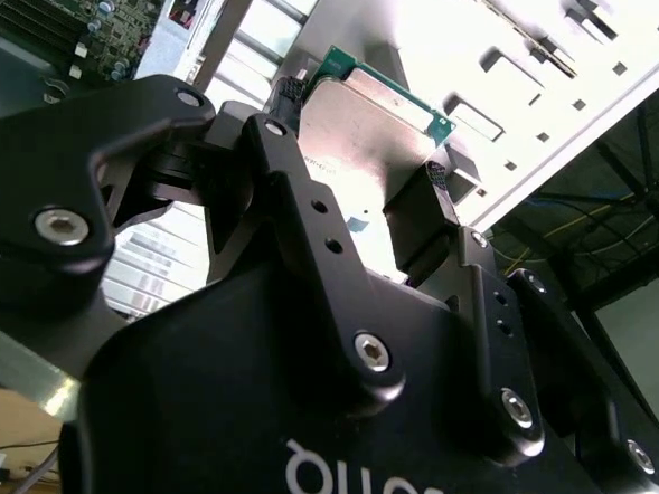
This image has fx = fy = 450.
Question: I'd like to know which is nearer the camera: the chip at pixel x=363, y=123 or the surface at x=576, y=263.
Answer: the chip at pixel x=363, y=123

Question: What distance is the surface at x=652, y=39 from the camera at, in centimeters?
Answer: 36.6cm

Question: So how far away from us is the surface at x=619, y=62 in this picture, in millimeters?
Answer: 379mm

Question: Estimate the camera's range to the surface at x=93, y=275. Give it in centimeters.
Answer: 6.2cm

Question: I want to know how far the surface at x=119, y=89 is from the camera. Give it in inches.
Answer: 3.7in

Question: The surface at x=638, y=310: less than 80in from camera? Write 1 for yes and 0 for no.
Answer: 1

